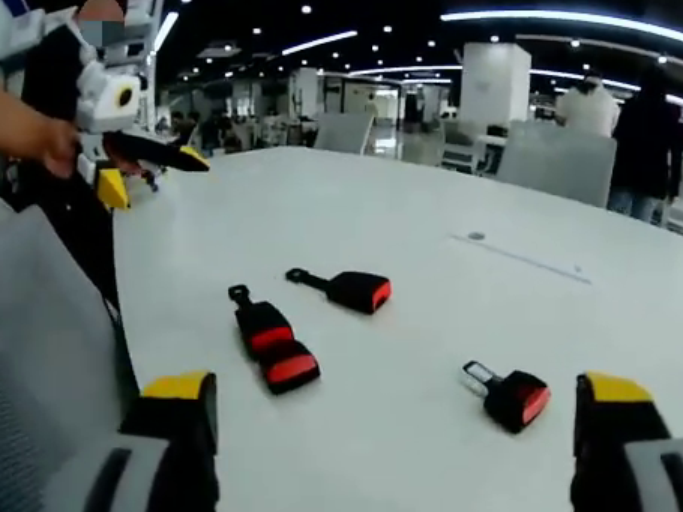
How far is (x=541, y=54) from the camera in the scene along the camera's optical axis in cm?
423.7

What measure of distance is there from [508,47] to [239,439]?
19.250 feet

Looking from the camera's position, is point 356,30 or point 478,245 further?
point 356,30

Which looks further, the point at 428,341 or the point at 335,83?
the point at 335,83

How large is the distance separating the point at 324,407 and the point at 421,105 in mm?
6659

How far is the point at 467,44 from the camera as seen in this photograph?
434.1 cm

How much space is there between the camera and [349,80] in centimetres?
609.4

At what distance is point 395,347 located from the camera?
1.067 feet

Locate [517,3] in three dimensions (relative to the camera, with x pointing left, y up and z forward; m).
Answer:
(-2.236, 3.410, 2.742)

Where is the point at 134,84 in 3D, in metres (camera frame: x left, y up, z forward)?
(0.251, 0.190, 0.271)

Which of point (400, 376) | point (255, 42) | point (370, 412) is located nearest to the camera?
point (370, 412)

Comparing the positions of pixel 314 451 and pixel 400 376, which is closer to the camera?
pixel 314 451

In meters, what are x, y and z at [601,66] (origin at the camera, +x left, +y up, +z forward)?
(-4.802, 3.597, 3.648)

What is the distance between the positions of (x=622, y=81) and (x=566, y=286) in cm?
699.1

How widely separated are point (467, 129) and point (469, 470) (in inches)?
137.56

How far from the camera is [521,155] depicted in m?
1.022

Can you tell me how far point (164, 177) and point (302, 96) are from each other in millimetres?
5723

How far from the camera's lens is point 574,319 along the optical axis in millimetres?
333

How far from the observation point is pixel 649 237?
22.44 inches

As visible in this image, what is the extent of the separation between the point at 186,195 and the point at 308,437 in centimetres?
88.9

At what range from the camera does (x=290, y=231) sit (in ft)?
2.048

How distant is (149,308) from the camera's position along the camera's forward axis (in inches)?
15.16

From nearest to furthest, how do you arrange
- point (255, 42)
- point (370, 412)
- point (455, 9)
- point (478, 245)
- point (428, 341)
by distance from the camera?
point (370, 412), point (428, 341), point (478, 245), point (455, 9), point (255, 42)
